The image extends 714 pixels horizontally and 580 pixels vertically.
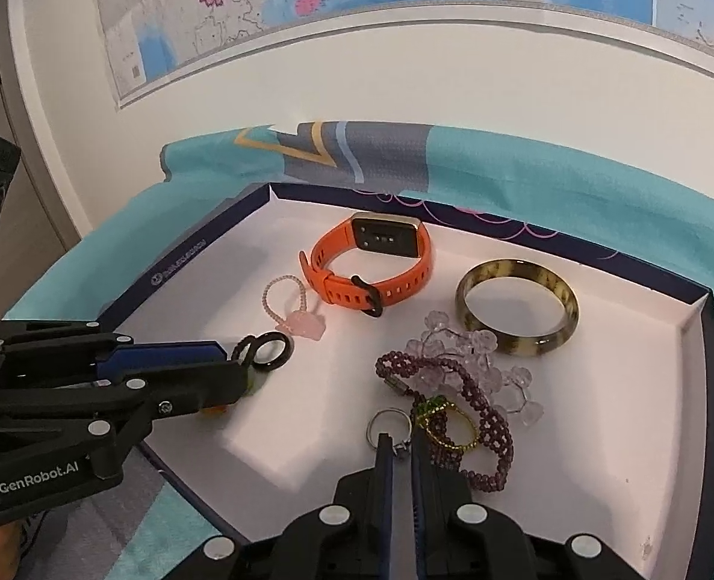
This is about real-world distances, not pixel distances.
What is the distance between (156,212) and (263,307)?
27.7 centimetres

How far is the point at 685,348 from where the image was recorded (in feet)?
0.43

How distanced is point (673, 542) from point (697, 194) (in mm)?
235

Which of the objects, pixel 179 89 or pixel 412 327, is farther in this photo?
pixel 179 89

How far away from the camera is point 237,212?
0.26 meters

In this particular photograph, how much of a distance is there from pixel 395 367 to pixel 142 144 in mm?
686

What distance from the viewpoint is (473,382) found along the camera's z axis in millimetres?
125

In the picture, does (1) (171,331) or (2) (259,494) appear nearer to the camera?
(2) (259,494)

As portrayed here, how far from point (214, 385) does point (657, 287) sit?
213mm

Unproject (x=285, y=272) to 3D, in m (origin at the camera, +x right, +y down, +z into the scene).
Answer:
(-0.044, -0.012, 0.227)

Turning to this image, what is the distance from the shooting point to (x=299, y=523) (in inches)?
2.71

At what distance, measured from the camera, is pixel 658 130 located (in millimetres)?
178

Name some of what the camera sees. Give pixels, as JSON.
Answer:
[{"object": "silver ring", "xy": [388, 425]}, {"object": "purple beaded bracelet", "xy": [494, 430]}]

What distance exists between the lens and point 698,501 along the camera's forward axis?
69mm

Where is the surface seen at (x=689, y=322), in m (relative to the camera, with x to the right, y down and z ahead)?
(0.172, 0.008, 0.135)

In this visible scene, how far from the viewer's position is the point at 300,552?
0.06m

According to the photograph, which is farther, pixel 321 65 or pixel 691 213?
pixel 321 65

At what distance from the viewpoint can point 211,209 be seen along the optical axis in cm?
33.7
